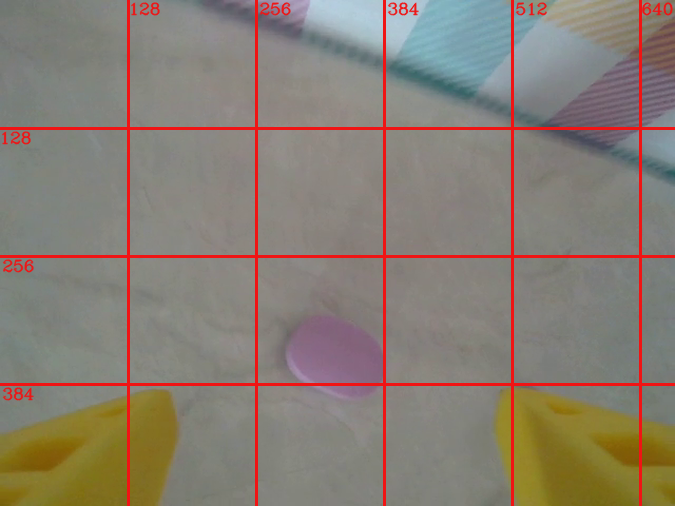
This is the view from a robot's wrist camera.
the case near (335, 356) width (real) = 42 mm
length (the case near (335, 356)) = 59 mm
